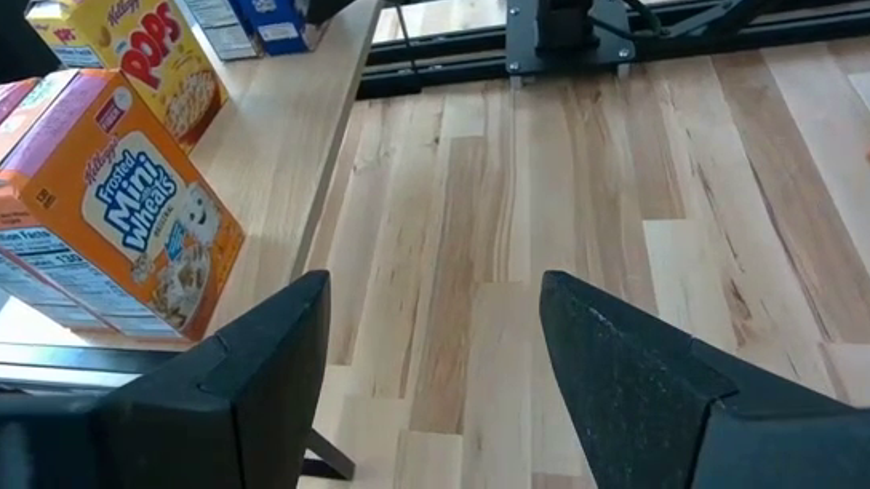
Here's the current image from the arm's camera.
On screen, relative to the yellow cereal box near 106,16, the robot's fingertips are lower.
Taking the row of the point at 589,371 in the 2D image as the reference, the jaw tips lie above it.
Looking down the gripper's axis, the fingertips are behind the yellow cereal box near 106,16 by 23.0 centimetres.
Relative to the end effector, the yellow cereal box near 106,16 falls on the left.
